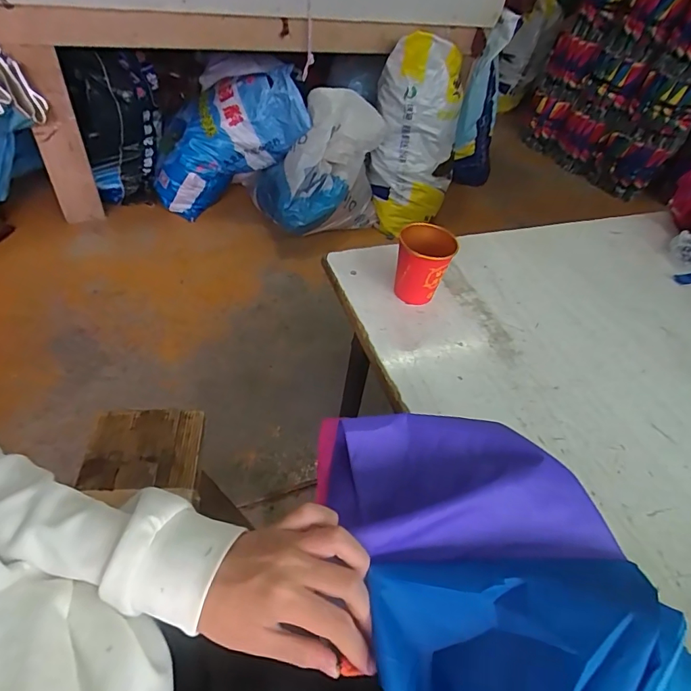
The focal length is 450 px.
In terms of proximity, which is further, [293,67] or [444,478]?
[293,67]

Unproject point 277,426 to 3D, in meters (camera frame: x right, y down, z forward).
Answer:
(-0.194, 0.231, 1.300)

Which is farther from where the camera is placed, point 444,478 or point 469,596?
point 444,478

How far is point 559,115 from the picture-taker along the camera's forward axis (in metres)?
2.406

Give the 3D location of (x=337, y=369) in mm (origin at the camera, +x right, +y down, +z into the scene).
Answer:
(-25, 76, 1446)

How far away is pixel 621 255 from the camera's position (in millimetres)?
736

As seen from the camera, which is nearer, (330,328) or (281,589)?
(281,589)

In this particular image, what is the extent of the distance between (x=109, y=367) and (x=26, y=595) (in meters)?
1.191

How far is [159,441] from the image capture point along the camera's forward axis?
23.02 inches

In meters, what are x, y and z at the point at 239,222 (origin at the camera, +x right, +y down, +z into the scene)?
(-0.442, -0.509, 1.886)

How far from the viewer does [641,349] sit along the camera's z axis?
0.588m

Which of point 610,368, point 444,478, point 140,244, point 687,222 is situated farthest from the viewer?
point 140,244

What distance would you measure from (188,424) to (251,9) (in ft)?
4.826

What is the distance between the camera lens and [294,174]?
164.3cm

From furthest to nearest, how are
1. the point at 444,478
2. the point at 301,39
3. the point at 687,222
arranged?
the point at 301,39 → the point at 687,222 → the point at 444,478

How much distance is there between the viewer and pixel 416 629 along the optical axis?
0.996ft

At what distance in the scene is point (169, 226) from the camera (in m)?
1.866

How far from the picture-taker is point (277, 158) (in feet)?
5.698

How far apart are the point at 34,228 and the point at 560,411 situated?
6.311 ft

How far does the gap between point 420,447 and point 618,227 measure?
0.640 m

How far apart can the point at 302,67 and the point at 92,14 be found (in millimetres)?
669

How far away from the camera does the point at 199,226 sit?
6.204 feet

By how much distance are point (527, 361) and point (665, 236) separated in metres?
0.452
